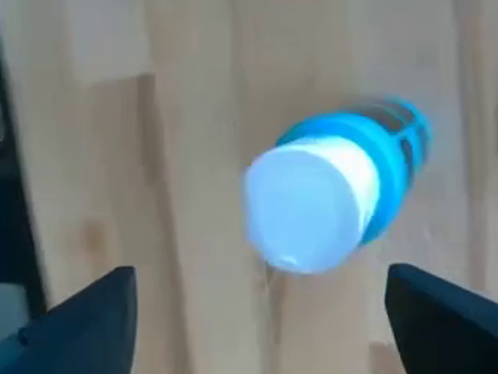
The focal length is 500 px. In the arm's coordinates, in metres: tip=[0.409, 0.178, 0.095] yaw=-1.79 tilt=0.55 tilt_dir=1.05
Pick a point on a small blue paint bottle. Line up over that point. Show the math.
Small blue paint bottle: at (329, 182)
Going straight down, the gripper lands at: (379, 202)
Offset right in the picture ≈ 0.012 m, ignoring height (the point only appears left of the landing spot because of the viewpoint)
Offset up in the picture ≈ 0.023 m
Picture right, in the arm's axes = (cos(yaw), sin(yaw)) = (cos(-1.79), sin(-1.79)) = (-0.217, -0.976)
Picture up, in the arm's axes = (-sin(yaw), cos(yaw)) = (0.976, -0.217)
Move = offset right · picture right + offset up · picture up = 0.012 · (-0.217, -0.976) + 0.023 · (0.976, -0.217) = (0.020, -0.017) m
Goal = tip + move = (0.409, 0.178) + (0.020, -0.017) = (0.429, 0.161) m
Length of the move = √(0.020² + (-0.017)²) = 0.026 m
Already lined up (within 0.02 m)? 0.026 ≥ 0.02, so no
